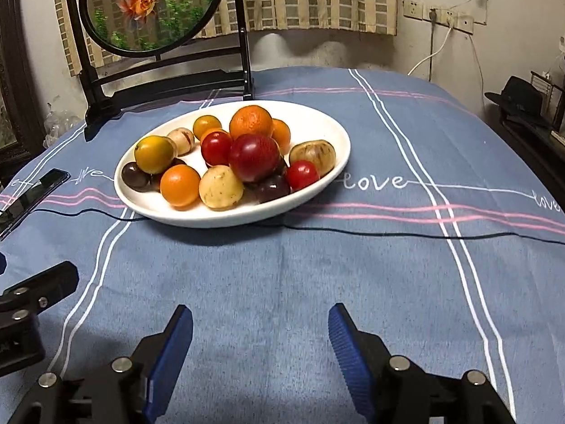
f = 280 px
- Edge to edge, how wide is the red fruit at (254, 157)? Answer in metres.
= 0.041
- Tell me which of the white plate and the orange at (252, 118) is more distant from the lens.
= white plate
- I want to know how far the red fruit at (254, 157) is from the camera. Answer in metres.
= 0.206
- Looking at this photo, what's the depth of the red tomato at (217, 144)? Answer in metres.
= 0.229
